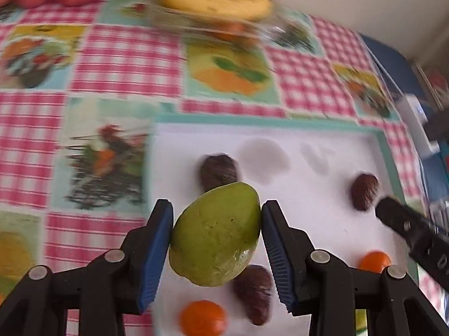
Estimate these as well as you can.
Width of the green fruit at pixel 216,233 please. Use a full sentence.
The green fruit at pixel 216,233 has a width of 3.7 centimeters.
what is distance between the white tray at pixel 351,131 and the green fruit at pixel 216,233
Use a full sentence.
The vector from the white tray at pixel 351,131 to the green fruit at pixel 216,233 has a length of 26.4 centimeters.
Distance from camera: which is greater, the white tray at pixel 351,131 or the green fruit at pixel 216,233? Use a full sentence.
Of the two, the white tray at pixel 351,131 and the green fruit at pixel 216,233, the farther is the white tray.
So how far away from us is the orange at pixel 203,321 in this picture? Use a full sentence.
The distance from the camera to the orange at pixel 203,321 is 15.6 centimeters.
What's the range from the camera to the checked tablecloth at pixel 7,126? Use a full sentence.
From the viewpoint of this photo, the checked tablecloth at pixel 7,126 is 21.1 centimeters away.
